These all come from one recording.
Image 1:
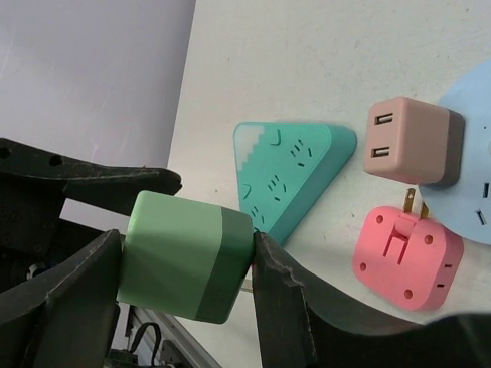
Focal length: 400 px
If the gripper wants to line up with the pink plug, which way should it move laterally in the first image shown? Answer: right
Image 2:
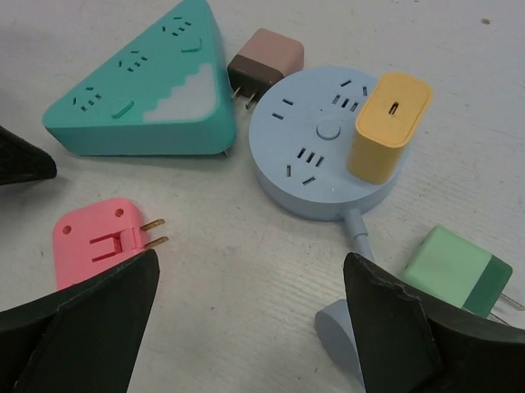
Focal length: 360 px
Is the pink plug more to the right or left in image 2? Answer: left
